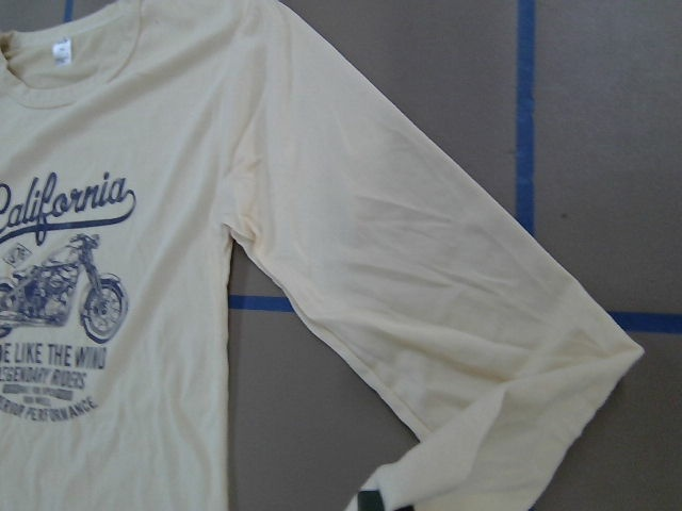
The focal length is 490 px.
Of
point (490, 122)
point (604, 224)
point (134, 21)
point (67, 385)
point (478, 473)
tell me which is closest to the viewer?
point (478, 473)

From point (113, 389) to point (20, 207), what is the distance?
19.8 cm

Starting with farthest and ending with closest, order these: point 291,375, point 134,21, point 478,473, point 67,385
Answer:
point 134,21, point 67,385, point 291,375, point 478,473

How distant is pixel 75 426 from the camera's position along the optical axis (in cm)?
38.8

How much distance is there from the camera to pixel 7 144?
46.1cm

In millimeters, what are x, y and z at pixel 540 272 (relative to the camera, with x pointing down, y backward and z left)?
(10, -279, -112)

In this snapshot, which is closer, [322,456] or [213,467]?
[322,456]

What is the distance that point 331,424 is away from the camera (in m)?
0.31

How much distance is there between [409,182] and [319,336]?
0.382 ft

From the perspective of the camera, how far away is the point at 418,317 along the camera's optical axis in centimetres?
30.2

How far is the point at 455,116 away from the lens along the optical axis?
309 mm

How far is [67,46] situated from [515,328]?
0.45 metres

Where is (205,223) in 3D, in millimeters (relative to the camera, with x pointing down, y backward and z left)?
(-23, -358, 100)

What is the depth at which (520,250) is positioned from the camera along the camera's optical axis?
28.5cm

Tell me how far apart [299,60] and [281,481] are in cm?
29.1

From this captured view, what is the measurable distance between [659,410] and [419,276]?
143 mm

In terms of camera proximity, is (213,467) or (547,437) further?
(213,467)

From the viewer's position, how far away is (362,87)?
33.5 cm

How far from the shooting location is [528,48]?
0.977ft

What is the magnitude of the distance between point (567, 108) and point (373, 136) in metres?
0.12

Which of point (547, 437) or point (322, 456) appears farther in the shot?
point (322, 456)

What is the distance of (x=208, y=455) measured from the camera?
1.105 ft

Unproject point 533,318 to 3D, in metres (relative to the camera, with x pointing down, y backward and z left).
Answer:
(0.037, -0.278, -0.108)
